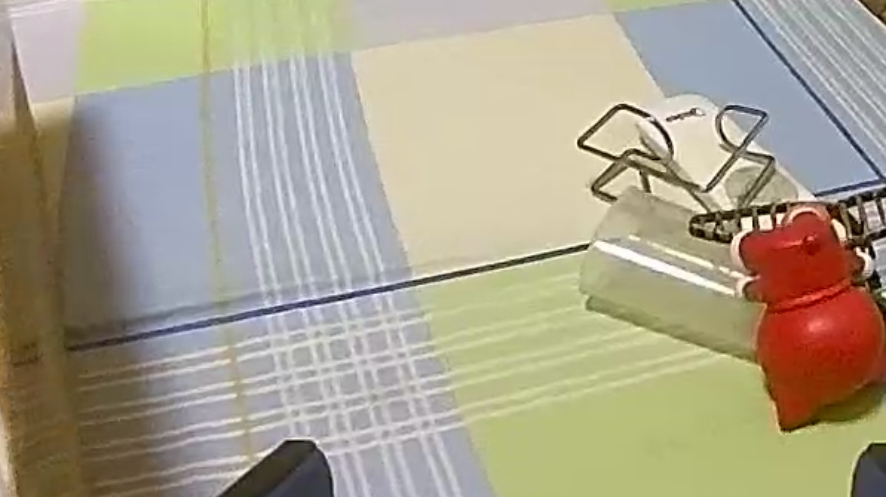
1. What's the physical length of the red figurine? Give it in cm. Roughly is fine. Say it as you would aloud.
seven centimetres
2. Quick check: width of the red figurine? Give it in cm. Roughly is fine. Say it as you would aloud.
four centimetres
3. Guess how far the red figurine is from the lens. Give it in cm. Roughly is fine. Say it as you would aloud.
thirty-seven centimetres
